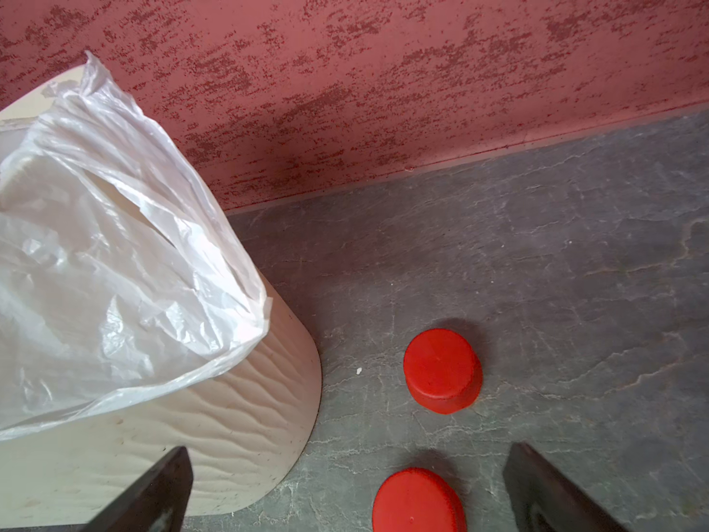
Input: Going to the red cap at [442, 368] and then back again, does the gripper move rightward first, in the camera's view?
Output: Yes
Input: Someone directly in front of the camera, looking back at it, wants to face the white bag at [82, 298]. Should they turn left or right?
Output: Right
